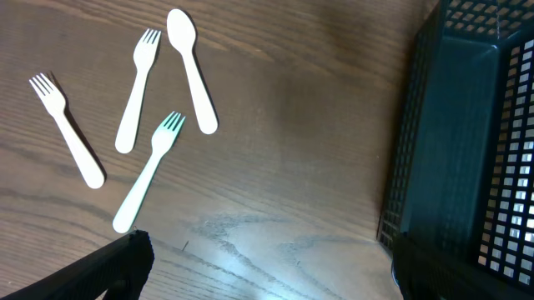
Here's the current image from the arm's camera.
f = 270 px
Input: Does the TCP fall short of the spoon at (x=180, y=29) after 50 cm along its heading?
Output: no
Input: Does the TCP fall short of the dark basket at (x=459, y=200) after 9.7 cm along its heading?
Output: yes
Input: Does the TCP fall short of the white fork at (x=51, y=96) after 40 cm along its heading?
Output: no
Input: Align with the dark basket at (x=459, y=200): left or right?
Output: right
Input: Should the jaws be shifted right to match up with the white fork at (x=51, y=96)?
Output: no
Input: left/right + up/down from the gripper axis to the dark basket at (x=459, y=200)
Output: 21.8 cm right / 11.4 cm down
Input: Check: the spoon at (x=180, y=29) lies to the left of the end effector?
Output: yes
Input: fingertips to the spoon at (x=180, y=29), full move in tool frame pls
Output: 11.0 cm left / 6.0 cm up / 29.8 cm forward
